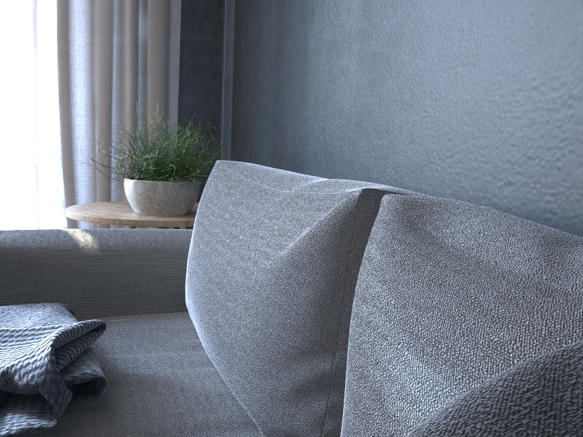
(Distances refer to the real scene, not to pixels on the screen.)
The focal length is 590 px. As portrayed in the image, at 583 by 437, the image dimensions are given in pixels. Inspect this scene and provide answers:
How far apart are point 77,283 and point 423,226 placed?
108 centimetres

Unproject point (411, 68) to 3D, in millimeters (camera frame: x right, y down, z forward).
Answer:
(237, -296, 1168)

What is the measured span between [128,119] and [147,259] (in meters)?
1.20

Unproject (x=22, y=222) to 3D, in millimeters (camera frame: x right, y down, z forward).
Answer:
(-1114, 15, 2489)

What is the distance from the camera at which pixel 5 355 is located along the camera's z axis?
0.97 metres

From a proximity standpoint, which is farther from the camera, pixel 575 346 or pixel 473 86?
pixel 473 86

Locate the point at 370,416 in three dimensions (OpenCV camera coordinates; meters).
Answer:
(0.06, 0.14, 0.43)

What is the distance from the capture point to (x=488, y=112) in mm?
935

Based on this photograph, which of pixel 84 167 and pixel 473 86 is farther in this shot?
pixel 84 167

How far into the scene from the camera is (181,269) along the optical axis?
1.51 meters

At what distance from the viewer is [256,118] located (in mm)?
2278

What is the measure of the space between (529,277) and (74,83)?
2363mm

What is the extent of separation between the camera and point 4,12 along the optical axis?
7.70 ft

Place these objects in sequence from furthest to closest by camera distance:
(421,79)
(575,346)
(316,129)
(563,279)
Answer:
(316,129) → (421,79) → (563,279) → (575,346)

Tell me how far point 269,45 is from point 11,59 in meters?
1.06

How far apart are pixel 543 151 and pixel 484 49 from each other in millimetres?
221

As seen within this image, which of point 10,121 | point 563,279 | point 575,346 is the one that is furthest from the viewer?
point 10,121

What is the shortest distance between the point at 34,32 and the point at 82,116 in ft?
1.22

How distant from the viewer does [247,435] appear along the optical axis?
0.88 metres

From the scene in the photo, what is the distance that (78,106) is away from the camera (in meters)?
2.48

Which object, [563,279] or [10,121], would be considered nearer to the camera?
[563,279]

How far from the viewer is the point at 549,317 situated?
38 centimetres

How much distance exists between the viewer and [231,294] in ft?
2.98
